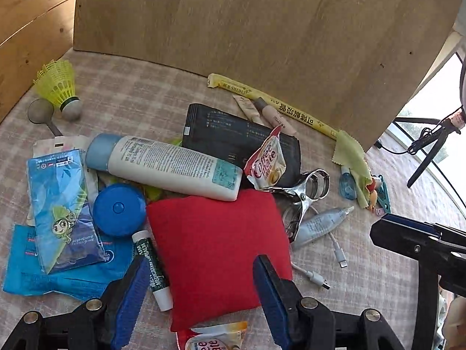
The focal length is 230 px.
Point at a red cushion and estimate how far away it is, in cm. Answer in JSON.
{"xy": [216, 256], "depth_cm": 16.1}
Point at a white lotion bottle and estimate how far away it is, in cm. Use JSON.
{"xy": [168, 166], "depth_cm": 18.3}
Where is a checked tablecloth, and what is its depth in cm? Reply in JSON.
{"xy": [131, 96], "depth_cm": 25.6}
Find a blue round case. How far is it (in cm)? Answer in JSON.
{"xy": [119, 209], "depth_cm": 18.3}
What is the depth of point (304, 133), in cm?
29.9
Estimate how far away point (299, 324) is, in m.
0.063
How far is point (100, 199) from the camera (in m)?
0.183
